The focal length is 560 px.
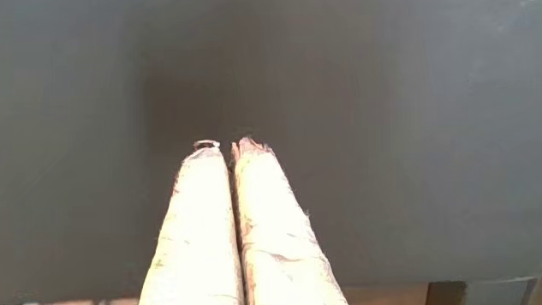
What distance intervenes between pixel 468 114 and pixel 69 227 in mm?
202

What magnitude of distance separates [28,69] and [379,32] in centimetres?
14.8

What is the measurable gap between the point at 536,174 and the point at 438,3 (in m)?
0.111

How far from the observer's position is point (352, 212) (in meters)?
0.298

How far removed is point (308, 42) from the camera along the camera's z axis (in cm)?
24.1

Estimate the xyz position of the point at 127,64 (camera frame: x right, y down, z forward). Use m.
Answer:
(-0.062, -0.038, 0.234)

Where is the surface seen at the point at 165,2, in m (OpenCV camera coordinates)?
(-0.042, -0.059, 0.222)

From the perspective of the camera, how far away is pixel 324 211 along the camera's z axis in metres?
0.295

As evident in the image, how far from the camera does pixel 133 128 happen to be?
252 millimetres

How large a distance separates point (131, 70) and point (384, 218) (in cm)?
15.2

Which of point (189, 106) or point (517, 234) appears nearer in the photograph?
point (189, 106)

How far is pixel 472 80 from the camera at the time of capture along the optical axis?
262 millimetres

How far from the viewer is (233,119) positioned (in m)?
0.257

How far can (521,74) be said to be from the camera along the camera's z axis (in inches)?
10.39

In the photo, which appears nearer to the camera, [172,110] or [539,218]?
[172,110]

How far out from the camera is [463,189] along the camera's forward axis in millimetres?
298

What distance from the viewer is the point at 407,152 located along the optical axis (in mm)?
280

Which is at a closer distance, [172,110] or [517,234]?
[172,110]

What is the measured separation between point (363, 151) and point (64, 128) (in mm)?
141

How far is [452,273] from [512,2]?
0.157m

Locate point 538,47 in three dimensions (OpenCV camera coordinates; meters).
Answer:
(0.109, -0.043, 0.256)
